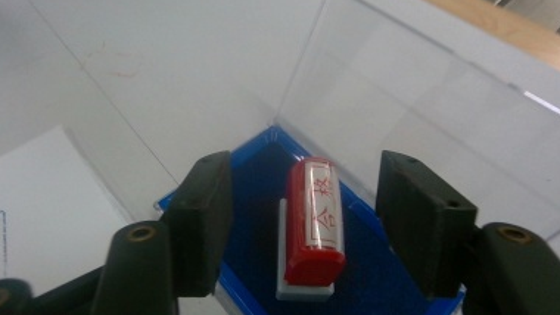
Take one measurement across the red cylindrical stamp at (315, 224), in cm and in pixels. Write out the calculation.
Real span ≈ 5.1 cm
Edge pixels: (315, 284), (317, 158)
Span in pixels = √((317 − 315)² + (284 − 158)²) = 126 px
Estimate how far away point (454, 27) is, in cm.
29.9
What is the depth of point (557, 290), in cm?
5.4
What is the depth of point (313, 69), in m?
0.253
